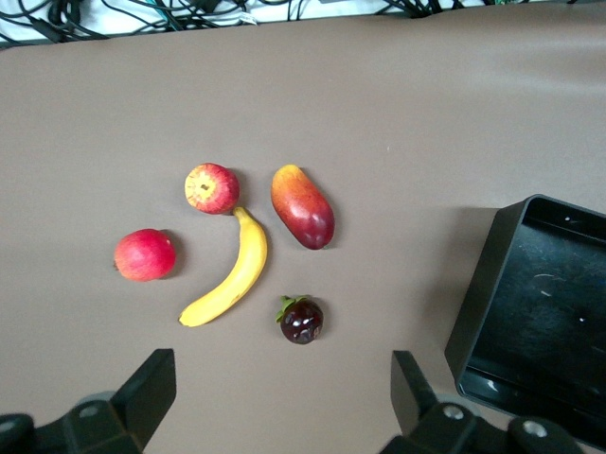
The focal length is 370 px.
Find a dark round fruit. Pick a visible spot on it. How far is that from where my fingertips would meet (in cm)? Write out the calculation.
Where the fingertips would meet: pixel (283, 369), depth ~ 16.4 cm
Dark round fruit: pixel (301, 321), depth ~ 48.3 cm
Forward = object depth - fingertip depth = 48.3 - 16.4 = 31.9 cm
Right of the fingertips ~ 0.4 cm
Down from the fingertips ~ 5.6 cm
Straight-line distance = sqrt(forward**2 + right**2 + down**2) = sqrt(31.9**2 + 0.4**2 + 5.6**2) = 32.4 cm
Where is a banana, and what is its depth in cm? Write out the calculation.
Position in the image: (206, 307)
Opposite edges: (206, 322), (256, 223)
Size in pixels = sqrt((256 - 206)**2 + (322 - 223)**2) = 111 px
Actual size ~ 16.0 cm
Distance from the camera = focal length * actual size / size in pixels = 370 * 16.0 / 111 = 53.3 cm
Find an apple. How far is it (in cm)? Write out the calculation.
Position in the image: (211, 184)
Opposite edges: (185, 188), (239, 188)
Size in pixels = 239 - 185 = 54 px
Actual size ~ 7.1 cm
Distance from the camera = focal length * actual size / size in pixels = 370 * 7.1 / 54 = 48.6 cm
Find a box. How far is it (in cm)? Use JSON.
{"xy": [525, 350], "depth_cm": 49.5}
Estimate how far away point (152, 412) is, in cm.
12.9
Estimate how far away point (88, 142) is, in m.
0.571
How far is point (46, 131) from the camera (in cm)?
57.9
